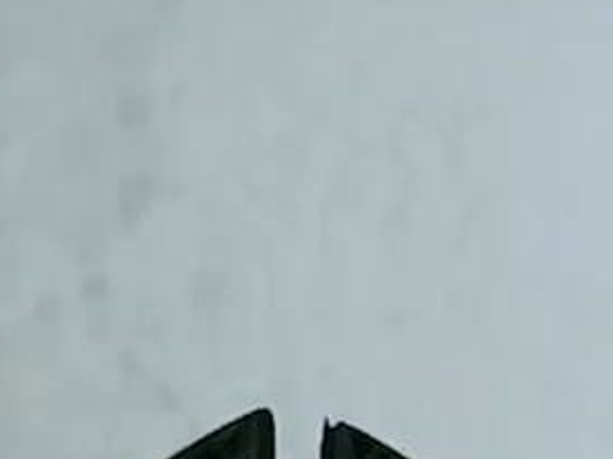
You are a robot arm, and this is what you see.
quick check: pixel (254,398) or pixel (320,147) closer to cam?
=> Pixel (254,398)
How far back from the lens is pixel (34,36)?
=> Approximately 22.9 centimeters
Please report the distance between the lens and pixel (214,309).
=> Approximately 21.9 centimeters
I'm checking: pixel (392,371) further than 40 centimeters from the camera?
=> No
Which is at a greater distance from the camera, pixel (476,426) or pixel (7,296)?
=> Pixel (476,426)
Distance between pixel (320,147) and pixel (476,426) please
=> Approximately 7.8 centimeters
